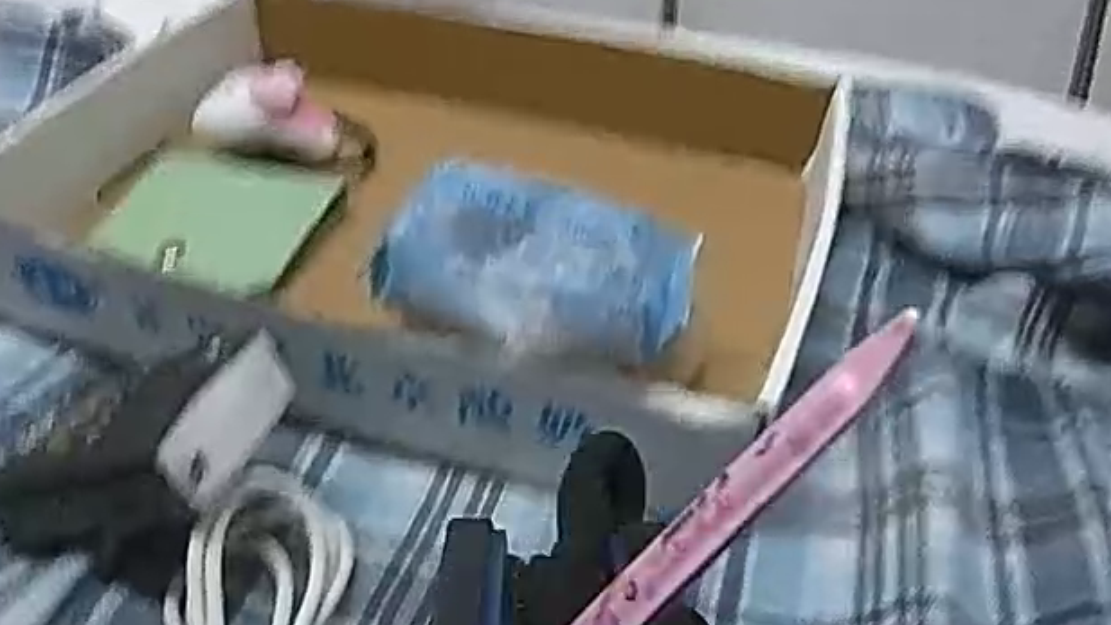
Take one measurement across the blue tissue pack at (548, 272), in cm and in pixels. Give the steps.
Real size ≈ 7.6 cm
Opposite edges: (393, 221), (688, 318)
Size in pixels = √((688 - 393)² + (318 - 221)²) = 311 px
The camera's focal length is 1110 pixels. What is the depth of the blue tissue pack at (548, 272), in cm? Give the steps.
Distance = focal length × real size / size in pixels = 1110 × 7.6 / 311 = 27.1 cm
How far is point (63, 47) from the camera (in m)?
0.421
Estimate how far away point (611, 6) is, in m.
1.517
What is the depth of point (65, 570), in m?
0.228
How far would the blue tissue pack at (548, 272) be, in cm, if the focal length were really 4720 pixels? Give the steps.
Distance = focal length × real size / size in pixels = 4720 × 7.6 / 311 = 115.3 cm
